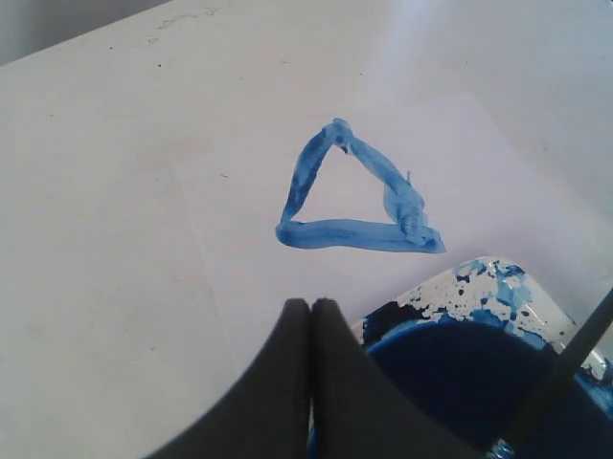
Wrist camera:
Looking at this photo, what's the depth of the spot at 246,150? 0.382 meters
For the square paint-smeared dish at 479,282 and the white paper at 468,154, whose distance to the camera is larger? the white paper
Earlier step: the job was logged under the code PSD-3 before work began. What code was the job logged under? The job was logged under the code PSD-3.
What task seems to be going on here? Painting a shape
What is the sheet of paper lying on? The paper is lying on a pale tabletop.
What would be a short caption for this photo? Blue triangle painted on white paper
